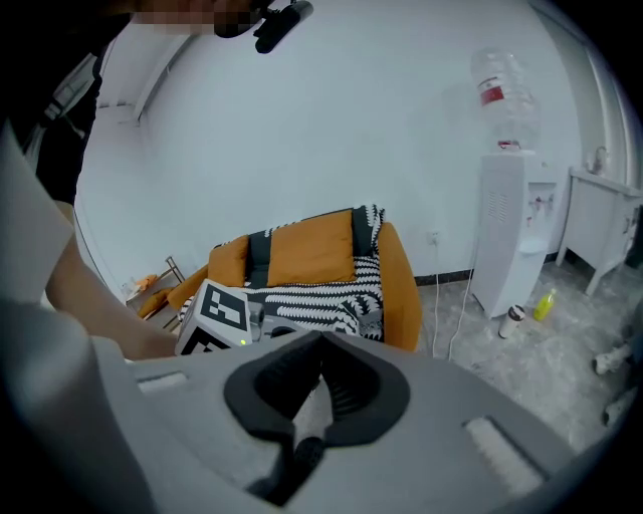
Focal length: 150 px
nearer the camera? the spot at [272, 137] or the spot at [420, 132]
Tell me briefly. That's the spot at [420, 132].
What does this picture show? It shows a wide-angle view over a grey gripper device towards a room with a sofa, a water dispenser and a white cabinet.
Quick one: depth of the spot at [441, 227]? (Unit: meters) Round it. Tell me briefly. I'd say 0.74 m.
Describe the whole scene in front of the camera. A small mustard-coloured sofa with cushions and a black and white patterned cover stands against a plain white wall. To its right are a white water dispenser with a large bottle on top and a white cabinet, with a couple of bottles on the grey floor. A grey gripper-like device with a dark opening fills the bottom of the view, and a black-and-white marker cube sits just beyond it.
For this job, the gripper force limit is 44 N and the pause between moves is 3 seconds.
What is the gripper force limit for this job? The gripper force limit is 44 N.
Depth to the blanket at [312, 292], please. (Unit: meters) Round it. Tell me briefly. Its depth is about 0.64 m.
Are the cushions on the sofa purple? No, they are orange-brown.
